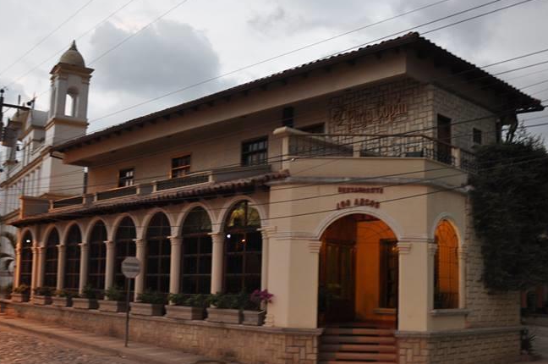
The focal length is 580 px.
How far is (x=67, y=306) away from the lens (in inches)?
928

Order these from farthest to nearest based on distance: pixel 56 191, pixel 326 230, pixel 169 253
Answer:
pixel 56 191 → pixel 169 253 → pixel 326 230

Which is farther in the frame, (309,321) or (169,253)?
(169,253)

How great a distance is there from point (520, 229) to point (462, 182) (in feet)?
7.31

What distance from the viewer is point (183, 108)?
20901 mm

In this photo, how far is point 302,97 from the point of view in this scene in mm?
17407

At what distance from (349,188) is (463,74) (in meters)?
5.54

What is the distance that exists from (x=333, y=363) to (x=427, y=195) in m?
4.63

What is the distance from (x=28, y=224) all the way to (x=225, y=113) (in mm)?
13893

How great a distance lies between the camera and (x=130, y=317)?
19.5 m

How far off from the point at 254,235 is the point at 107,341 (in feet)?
21.7

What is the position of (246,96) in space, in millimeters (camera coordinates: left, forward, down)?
(883, 19185, -2751)

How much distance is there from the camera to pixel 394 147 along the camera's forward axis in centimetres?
1596

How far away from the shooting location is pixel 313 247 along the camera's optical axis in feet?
47.0

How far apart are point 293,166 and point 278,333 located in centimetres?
413

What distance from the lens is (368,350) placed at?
14.1m

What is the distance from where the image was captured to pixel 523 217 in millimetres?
16140

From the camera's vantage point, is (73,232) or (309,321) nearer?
(309,321)

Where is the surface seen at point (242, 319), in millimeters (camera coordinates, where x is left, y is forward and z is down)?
(833, 15270, 3620)

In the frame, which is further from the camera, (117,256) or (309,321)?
(117,256)

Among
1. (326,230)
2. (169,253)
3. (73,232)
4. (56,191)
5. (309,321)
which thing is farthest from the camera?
(56,191)

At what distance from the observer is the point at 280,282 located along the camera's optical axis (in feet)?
47.1

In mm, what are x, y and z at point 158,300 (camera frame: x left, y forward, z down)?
(3750, 19007, 3842)
